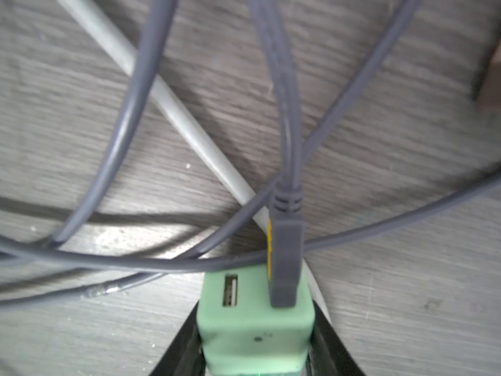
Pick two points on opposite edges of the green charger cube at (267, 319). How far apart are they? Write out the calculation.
Physical size ≈ 3.9 cm
Edges: (196, 321), (314, 319)
Size in pixels = √((314 − 196)² + (321 − 319)²) = 118 px
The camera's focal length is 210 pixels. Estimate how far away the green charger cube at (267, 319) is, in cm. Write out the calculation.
Distance from the camera = focal length × physical size ÷ size in pixels = 210 × 3.9 ÷ 118 = 6.9 cm
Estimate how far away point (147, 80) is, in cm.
6.1
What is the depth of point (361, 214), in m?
0.089
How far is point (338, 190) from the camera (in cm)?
8.5
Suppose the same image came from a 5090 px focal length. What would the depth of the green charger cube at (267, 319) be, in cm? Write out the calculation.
Distance from the camera = focal length × physical size ÷ size in pixels = 5090 × 3.9 ÷ 118 = 168.2 cm
